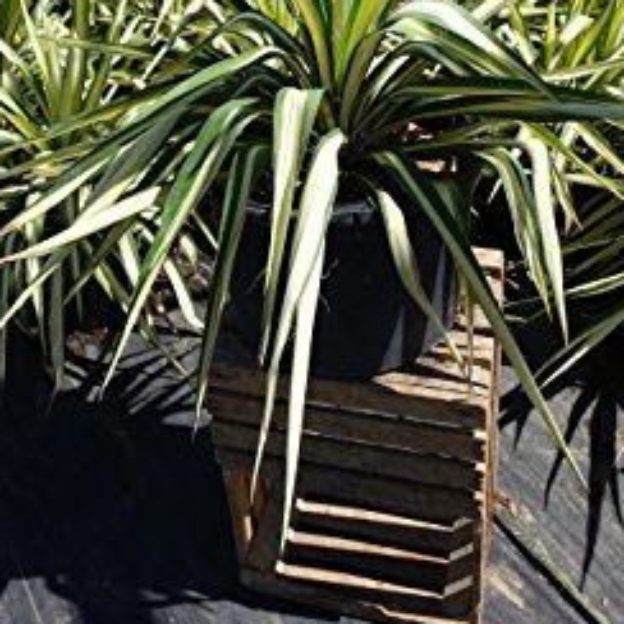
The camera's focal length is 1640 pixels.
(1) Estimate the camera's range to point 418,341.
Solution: Its depth is about 77.1 in.
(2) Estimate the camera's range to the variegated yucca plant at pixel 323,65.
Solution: Its depth is about 77.3 in.
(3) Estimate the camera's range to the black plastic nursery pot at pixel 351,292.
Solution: Its depth is about 75.2 in.
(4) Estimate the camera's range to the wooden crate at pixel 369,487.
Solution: Its depth is about 79.0 in.
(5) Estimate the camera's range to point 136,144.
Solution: Its depth is about 72.7 in.
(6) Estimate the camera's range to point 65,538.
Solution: Its depth is about 86.3 in.
